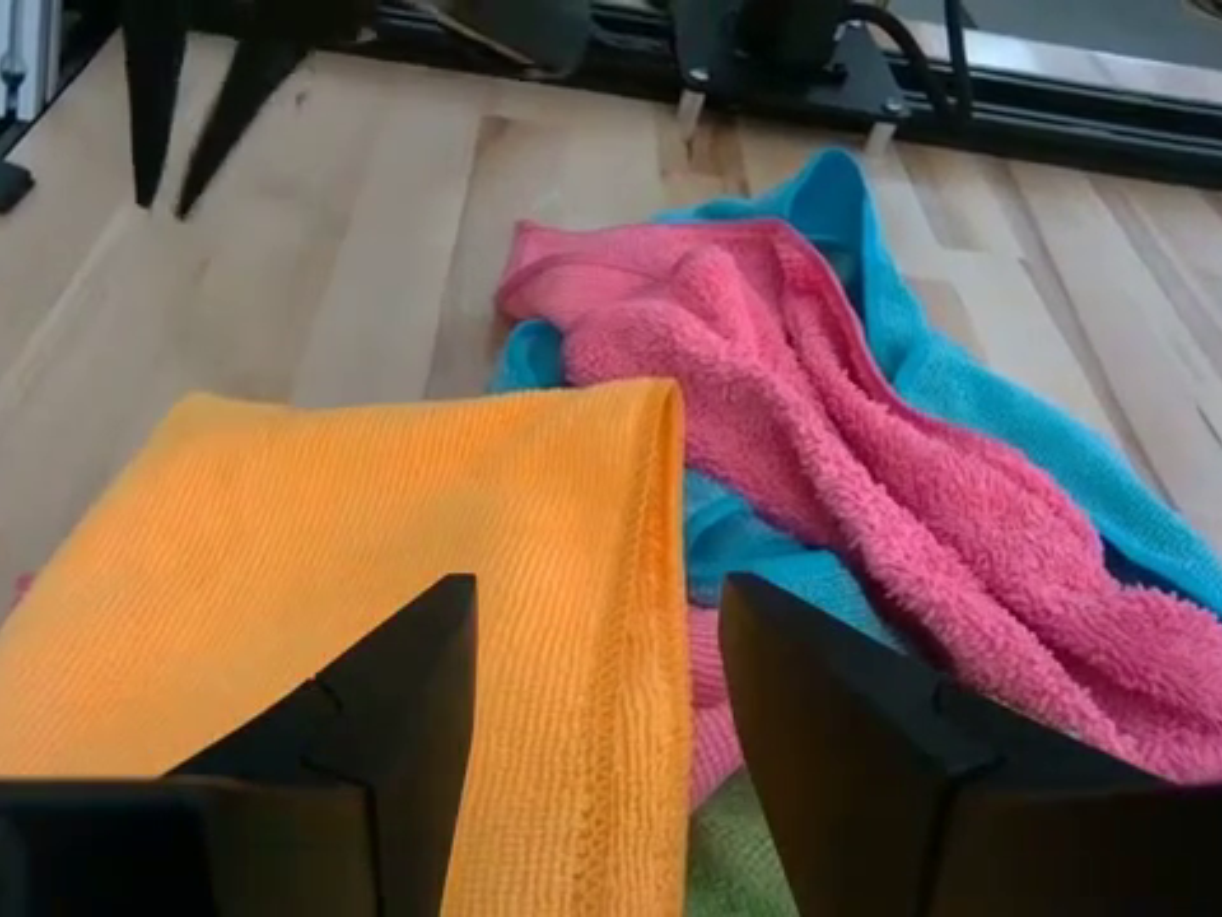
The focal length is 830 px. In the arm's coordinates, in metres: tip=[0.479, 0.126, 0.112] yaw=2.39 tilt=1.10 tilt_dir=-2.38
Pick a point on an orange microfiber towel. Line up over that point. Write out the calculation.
Orange microfiber towel: pixel (281, 520)
Going straight down, the gripper lands at: (516, 875)
Error right in the image ≈ -0.067 m
Error up in the image ≈ 0.074 m
Image right, in the arm's axes = (cos(yaw), sin(yaw)) = (cos(2.39), sin(2.39)) = (-0.731, 0.683)
Image up, in the arm's axes = (-sin(yaw), cos(yaw)) = (-0.683, -0.731)
Move = error right × image right + error up × image up = -0.067 × (-0.731, 0.683) + 0.074 × (-0.683, -0.731) = (-0.002, -0.100) m
New position = tip + move = (0.479, 0.126) + (-0.002, -0.100) = (0.477, 0.026) m
Length of the move = √((-0.002)² + (-0.100)²) = 0.100 m
Lined up before moving (within 0.02 m)? 0.100 ≥ 0.02, so no
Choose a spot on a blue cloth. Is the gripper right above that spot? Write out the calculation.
Blue cloth: pixel (1159, 556)
Going straight down, the gripper lands at: (516, 875)
Error right in the image ≈ 0.198 m
Error up in the image ≈ 0.090 m
Image right, in the arm's axes = (cos(yaw), sin(yaw)) = (cos(2.39), sin(2.39)) = (-0.731, 0.683)
Image up, in the arm's axes = (-sin(yaw), cos(yaw)) = (-0.683, -0.731)
Move = error right × image right + error up × image up = 0.198 × (-0.731, 0.683) + 0.090 × (-0.683, -0.731) = (-0.206, 0.069) m
New position = tip + move = (0.479, 0.126) + (-0.206, 0.069) = (0.273, 0.195) m
Length of the move = √((-0.206)² + 0.069²) = 0.217 m
Lined up (within 0.02 m)? 0.217 ≥ 0.02, so no
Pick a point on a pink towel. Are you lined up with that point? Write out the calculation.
Pink towel: pixel (706, 304)
Going straight down, the gripper lands at: (516, 875)
Error right in the image ≈ 0.057 m
Error up in the image ≈ 0.167 m
Image right, in the arm's axes = (cos(yaw), sin(yaw)) = (cos(2.39), sin(2.39)) = (-0.731, 0.683)
Image up, in the arm's axes = (-sin(yaw), cos(yaw)) = (-0.683, -0.731)
Move = error right × image right + error up × image up = 0.057 × (-0.731, 0.683) + 0.167 × (-0.683, -0.731) = (-0.156, -0.083) m
New position = tip + move = (0.479, 0.126) + (-0.156, -0.083) = (0.323, 0.043) m
Length of the move = √((-0.156)² + (-0.083)²) = 0.177 m
Lined up (within 0.02 m)? 0.177 ≥ 0.02, so no
